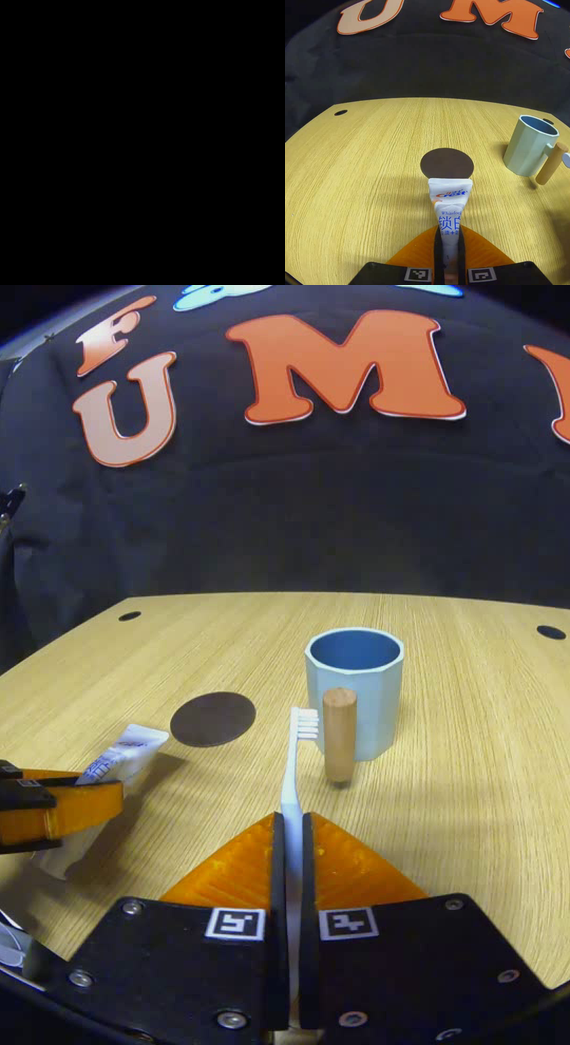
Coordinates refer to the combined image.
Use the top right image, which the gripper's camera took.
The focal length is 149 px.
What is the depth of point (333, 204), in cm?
18.4
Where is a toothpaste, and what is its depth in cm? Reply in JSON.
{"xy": [449, 205], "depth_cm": 14.2}
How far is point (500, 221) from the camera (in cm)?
19.7
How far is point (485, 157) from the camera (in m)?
0.32
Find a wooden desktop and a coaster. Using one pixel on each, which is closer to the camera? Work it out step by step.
Wooden desktop: pixel (336, 189), depth ≈ 21.0 cm
Coaster: pixel (446, 163), depth ≈ 28.7 cm
Comparison: 21.0 < 28.7
Closer: wooden desktop
